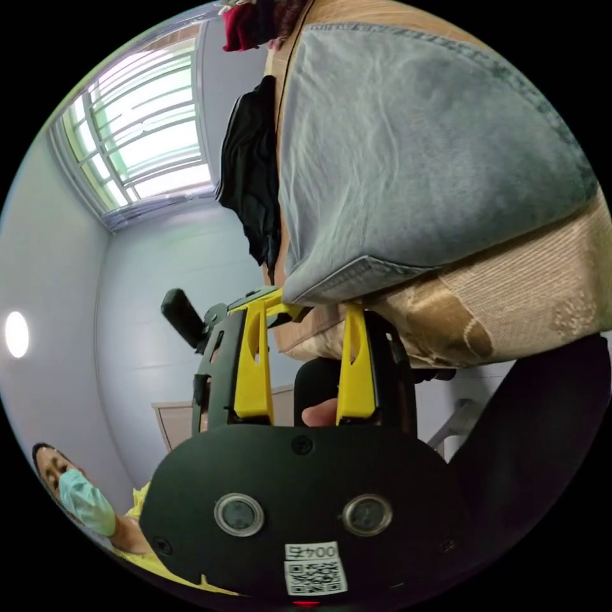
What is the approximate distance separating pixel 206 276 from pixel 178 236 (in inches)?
30.21

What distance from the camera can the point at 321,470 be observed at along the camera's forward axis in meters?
0.038

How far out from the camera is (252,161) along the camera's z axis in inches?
21.20

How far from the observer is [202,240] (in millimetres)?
1932

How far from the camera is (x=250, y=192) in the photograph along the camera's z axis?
25.68 inches

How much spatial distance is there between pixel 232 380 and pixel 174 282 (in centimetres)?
227.4

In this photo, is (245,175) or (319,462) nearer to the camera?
(319,462)

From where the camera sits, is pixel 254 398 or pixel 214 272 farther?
pixel 214 272

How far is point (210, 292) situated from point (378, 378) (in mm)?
2080

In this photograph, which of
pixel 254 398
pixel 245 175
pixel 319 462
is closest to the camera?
pixel 319 462

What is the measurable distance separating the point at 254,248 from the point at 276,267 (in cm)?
59.0

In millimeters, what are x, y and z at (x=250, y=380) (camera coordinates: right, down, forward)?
(-23, 29, 70)

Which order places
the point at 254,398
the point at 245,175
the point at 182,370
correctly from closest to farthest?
the point at 254,398 < the point at 245,175 < the point at 182,370

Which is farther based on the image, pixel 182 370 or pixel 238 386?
pixel 182 370

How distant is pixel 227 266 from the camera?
1.933 metres

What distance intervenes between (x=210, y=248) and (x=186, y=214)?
0.749 m

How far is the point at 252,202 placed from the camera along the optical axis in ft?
2.219

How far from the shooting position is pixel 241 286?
1915mm

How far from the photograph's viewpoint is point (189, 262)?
1.833 m

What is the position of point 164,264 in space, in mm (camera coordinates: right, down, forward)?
(-1729, -575, 1753)

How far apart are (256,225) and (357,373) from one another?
0.838 m

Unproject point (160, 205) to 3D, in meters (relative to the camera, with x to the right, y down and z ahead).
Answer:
(-2.006, -1.460, 1.716)

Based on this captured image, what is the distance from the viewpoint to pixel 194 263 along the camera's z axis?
1846 mm
